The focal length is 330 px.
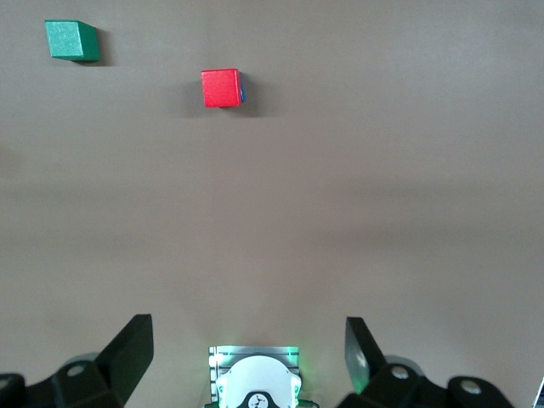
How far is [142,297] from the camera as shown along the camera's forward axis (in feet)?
2.18

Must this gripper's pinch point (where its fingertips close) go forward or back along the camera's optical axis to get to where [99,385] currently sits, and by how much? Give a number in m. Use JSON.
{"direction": "back", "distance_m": 0.060}

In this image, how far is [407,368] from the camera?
106 millimetres

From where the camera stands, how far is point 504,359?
737 mm

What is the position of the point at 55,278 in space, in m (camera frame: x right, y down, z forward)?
(-0.435, 0.145, 0.649)

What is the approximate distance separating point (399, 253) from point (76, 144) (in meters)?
0.63

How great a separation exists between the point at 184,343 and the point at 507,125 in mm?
759

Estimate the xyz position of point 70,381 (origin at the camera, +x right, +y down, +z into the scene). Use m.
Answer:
(-0.063, 0.054, 0.101)

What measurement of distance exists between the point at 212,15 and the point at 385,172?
0.39m

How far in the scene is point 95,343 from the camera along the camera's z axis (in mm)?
698

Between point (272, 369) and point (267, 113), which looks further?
point (272, 369)

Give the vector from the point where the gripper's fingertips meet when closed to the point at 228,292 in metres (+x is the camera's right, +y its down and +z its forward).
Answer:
(-0.082, 0.118, 0.503)

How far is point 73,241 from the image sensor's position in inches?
24.66

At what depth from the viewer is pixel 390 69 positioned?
0.55m

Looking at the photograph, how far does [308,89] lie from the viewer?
55.4 centimetres

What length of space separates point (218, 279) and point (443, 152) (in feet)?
1.59

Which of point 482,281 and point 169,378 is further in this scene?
point 169,378

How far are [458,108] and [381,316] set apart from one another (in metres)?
0.43

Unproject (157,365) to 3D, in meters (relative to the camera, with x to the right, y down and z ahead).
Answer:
(-0.256, 0.353, 0.719)

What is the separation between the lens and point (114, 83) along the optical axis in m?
0.54

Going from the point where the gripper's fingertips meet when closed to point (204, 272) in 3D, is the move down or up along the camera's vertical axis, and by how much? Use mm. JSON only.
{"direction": "down", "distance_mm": 73}

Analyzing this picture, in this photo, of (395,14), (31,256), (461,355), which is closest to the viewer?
(395,14)

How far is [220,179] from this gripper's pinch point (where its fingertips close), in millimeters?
454

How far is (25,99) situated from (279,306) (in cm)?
59.3

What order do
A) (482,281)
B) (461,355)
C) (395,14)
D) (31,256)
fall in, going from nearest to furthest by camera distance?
(395,14) < (31,256) < (482,281) < (461,355)

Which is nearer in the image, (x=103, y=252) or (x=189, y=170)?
(x=189, y=170)

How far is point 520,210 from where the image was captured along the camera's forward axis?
628 millimetres
